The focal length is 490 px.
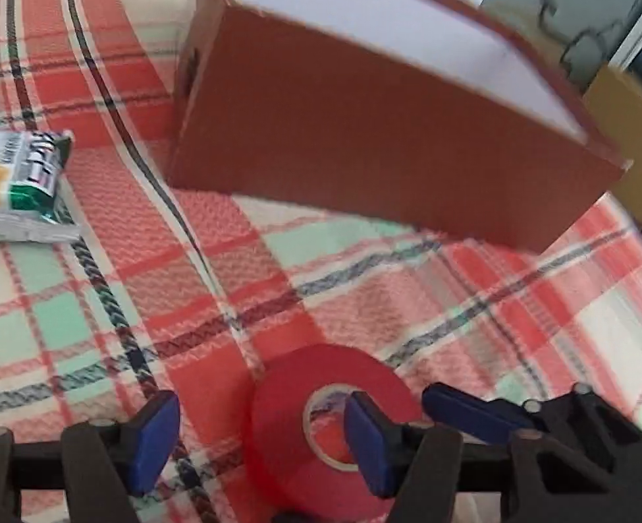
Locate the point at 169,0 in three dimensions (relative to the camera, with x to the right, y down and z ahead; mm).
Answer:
(-117, -216, 348)

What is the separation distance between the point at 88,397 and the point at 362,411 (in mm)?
98

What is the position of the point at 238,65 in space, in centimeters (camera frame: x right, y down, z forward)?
(-3.1, -7.8, 18.2)

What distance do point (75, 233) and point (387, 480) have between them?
154 mm

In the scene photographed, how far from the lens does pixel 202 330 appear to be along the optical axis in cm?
18.9

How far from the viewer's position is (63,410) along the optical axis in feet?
0.475

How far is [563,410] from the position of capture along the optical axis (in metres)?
0.177

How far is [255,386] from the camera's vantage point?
0.166 meters

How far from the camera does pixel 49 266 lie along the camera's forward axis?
0.580 ft

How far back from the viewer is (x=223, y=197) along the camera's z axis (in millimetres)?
242

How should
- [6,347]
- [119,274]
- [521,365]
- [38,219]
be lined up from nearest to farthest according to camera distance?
[6,347] → [38,219] → [119,274] → [521,365]

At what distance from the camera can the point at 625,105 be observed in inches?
40.54

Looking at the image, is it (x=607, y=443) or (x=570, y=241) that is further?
(x=570, y=241)

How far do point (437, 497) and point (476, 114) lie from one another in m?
0.193

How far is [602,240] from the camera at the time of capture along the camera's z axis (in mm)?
406

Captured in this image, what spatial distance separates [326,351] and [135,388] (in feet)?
0.240

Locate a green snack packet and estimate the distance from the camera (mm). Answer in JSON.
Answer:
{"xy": [8, 186], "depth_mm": 160}

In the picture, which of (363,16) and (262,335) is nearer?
(262,335)
